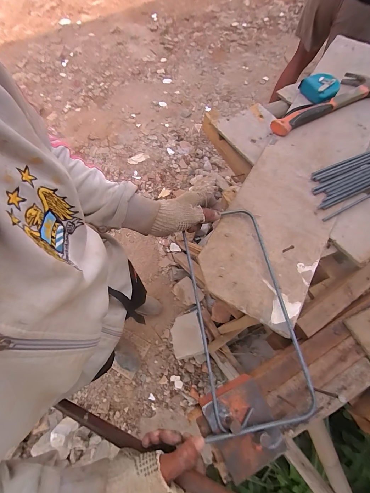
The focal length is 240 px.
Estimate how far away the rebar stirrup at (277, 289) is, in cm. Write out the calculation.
Endpoints: (238, 210), (262, 432)
True size ≈ 37.9 cm
Size in the image = √((262 - 238)² + (432 - 210)²) = 223 px
Depth = focal length × true size / size in the image = 240 × 37.9 / 223 = 40.8 cm
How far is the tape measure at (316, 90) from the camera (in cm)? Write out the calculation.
Endpoints: (298, 87), (339, 87)
True size ≈ 10.5 cm
Size in the image = 339 - 298 = 41 px
Depth = focal length × true size / size in the image = 240 × 10.5 / 41 = 61.5 cm
